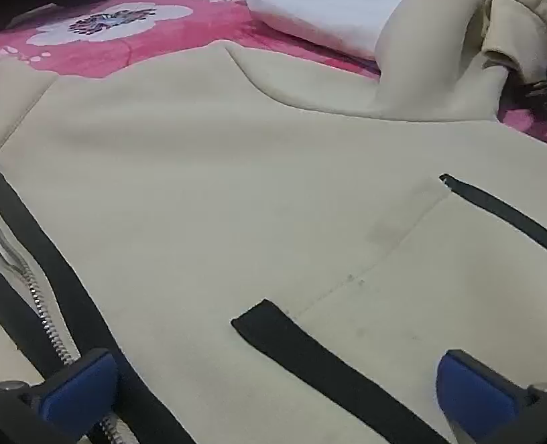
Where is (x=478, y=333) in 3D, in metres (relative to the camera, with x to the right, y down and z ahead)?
(0.064, 0.035, 0.145)

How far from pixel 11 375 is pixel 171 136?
6.39 inches

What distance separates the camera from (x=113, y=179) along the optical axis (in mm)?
241

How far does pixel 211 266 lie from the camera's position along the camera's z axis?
0.18 metres

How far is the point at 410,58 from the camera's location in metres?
0.32

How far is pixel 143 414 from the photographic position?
0.12m

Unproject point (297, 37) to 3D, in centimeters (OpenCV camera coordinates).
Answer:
(2.3, -18.1, 46.7)

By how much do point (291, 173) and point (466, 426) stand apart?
14.6 centimetres

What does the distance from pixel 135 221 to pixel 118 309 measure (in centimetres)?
5.4

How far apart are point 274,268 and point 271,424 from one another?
6.4cm

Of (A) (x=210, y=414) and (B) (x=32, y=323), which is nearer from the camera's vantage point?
(A) (x=210, y=414)

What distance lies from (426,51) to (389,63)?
0.03 m

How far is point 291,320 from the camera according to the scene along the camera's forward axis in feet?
0.52

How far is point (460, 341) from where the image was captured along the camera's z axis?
0.471ft

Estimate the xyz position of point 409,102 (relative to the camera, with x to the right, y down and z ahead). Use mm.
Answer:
(85, -75, 299)

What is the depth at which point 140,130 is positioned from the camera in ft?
0.90

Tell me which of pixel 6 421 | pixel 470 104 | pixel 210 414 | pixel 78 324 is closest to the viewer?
pixel 6 421

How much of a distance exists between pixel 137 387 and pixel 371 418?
0.214 ft

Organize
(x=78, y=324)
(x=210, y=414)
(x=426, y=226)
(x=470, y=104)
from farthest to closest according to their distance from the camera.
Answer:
(x=470, y=104) → (x=426, y=226) → (x=78, y=324) → (x=210, y=414)

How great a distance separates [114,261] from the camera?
0.19m

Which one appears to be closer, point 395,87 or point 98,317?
point 98,317

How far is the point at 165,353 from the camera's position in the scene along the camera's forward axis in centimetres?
14.9

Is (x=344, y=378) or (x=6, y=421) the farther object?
(x=344, y=378)
